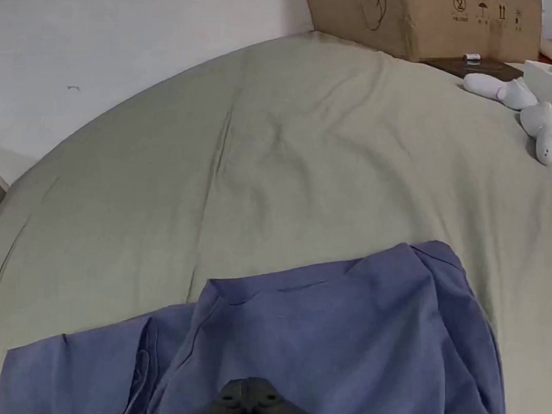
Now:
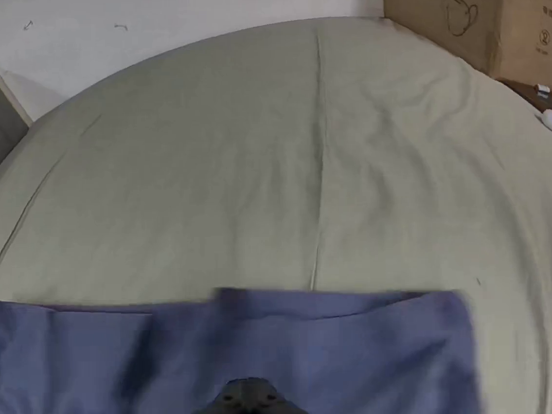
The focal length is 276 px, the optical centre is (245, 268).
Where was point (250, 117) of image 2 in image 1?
[167, 160]
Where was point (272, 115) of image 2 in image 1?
[184, 155]
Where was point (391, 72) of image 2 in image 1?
[301, 85]
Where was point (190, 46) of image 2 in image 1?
[138, 96]
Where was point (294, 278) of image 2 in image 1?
[178, 296]
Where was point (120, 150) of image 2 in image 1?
[71, 206]
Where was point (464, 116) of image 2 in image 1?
[367, 109]
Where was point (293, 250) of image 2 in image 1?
[179, 272]
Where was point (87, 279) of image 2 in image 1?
[43, 319]
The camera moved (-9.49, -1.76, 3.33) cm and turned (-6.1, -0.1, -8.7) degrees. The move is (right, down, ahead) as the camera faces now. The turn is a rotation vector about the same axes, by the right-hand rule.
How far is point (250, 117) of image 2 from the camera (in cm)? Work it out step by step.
Match in image 1: (167, 160)
Lens distortion: too large to triangulate
Estimated depth ≈ 33.5 cm
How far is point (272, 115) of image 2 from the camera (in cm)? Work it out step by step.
Match in image 1: (184, 155)
Lens distortion: too large to triangulate
Estimated depth ≈ 32.5 cm
